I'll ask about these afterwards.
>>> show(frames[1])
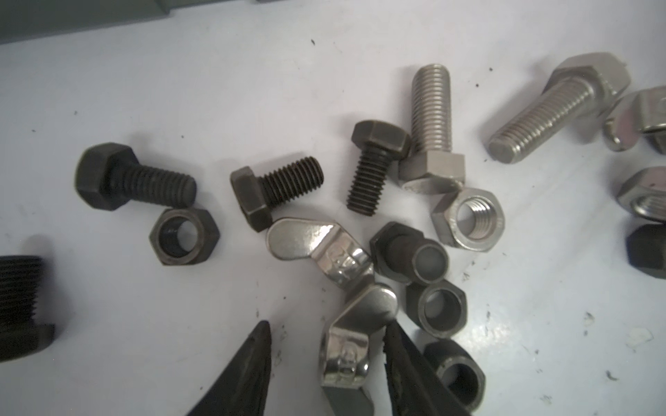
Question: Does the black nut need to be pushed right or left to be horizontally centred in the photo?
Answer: right

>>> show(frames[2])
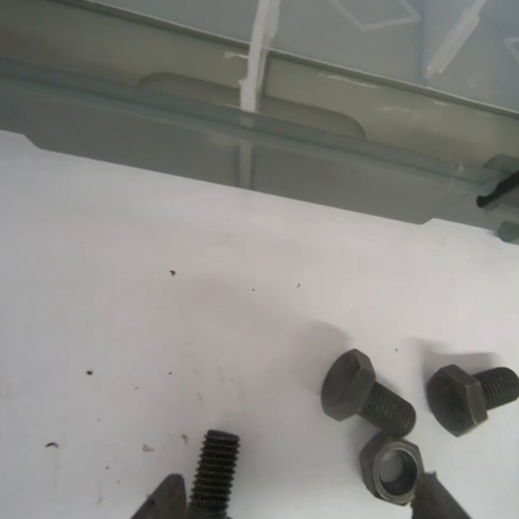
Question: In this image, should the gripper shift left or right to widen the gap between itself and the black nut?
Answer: left

